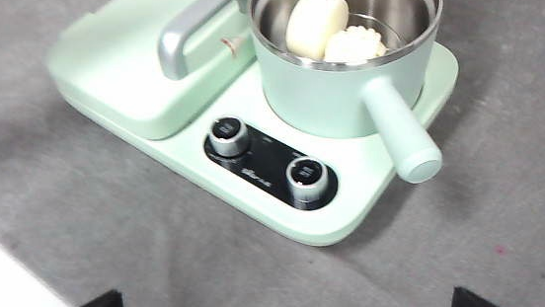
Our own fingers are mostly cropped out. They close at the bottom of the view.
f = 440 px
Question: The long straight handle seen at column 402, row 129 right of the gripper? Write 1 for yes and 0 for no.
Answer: 1

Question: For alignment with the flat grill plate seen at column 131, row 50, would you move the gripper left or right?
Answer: left

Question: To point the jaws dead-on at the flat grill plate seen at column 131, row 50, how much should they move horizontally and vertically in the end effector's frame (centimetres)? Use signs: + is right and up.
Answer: -15, 5

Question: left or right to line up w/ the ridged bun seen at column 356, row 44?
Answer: right

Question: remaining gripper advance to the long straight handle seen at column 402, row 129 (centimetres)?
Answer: 21

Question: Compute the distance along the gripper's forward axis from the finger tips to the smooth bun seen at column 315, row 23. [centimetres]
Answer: 31

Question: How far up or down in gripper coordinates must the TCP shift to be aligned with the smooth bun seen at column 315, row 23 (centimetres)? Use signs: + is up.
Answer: 7

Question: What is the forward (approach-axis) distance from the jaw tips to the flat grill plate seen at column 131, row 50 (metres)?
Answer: 0.35

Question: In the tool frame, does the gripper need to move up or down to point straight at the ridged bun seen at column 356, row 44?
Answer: up

